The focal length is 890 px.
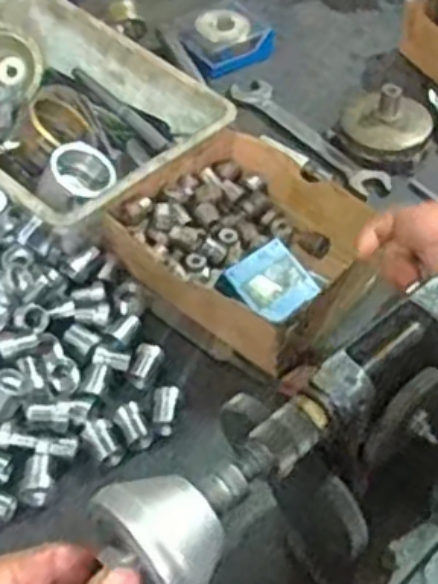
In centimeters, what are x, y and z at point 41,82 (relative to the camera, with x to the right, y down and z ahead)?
(-14.8, -17.7, 74.3)

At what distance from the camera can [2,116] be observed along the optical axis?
2.206 ft

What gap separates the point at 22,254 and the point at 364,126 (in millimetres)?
295

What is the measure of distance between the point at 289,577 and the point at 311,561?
0.015m

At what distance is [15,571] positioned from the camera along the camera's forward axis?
0.314m

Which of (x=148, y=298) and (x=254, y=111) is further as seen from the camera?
(x=254, y=111)

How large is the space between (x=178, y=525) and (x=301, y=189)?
1.206ft

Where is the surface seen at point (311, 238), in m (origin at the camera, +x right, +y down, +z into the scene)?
(0.068, -0.040, 0.646)

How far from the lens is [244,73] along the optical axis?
817 millimetres

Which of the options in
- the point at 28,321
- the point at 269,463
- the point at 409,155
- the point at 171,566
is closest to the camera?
the point at 171,566

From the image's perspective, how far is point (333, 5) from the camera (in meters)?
0.892

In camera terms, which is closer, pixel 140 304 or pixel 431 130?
pixel 140 304

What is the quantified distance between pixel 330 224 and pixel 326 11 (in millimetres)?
337

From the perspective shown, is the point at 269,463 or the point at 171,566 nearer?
the point at 171,566

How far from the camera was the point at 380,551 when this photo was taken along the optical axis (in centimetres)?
49.7

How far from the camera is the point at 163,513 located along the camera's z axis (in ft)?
1.059

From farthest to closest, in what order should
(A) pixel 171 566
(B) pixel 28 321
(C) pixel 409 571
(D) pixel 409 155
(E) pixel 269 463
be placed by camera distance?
(D) pixel 409 155 > (B) pixel 28 321 > (C) pixel 409 571 > (E) pixel 269 463 > (A) pixel 171 566

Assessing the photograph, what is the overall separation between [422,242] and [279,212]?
19.2 cm

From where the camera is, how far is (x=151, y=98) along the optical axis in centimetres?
70.5

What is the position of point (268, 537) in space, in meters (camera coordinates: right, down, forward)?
(0.027, 0.129, 0.486)

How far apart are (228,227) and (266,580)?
26.0cm

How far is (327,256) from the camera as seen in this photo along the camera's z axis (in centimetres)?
65.1

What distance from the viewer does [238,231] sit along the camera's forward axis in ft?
2.119
